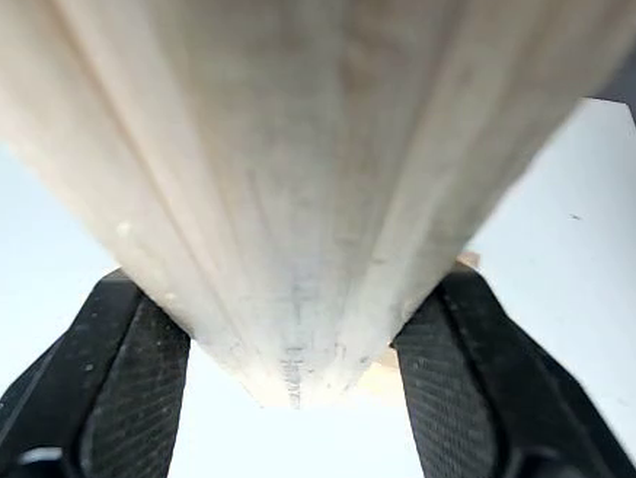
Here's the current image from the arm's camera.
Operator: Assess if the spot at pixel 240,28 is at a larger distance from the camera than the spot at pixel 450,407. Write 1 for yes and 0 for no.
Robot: 0
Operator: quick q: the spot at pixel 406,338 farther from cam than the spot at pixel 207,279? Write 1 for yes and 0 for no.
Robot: 1
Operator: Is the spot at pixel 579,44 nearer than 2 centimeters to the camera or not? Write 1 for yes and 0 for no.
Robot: 0
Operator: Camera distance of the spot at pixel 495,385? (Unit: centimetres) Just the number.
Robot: 6.0
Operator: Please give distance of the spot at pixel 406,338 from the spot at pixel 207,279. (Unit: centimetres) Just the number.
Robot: 4.0
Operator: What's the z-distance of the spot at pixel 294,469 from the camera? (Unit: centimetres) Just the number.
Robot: 25.6
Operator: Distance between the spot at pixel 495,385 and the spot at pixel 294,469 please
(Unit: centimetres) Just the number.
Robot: 22.9
